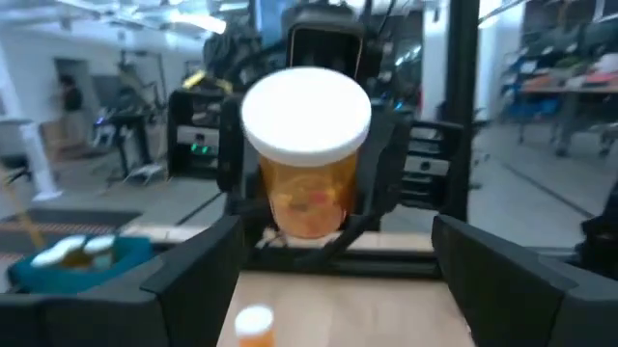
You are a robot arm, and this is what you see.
To grasp the white cap located at (305, 109), the gripper must open about 4.5 centimeters.
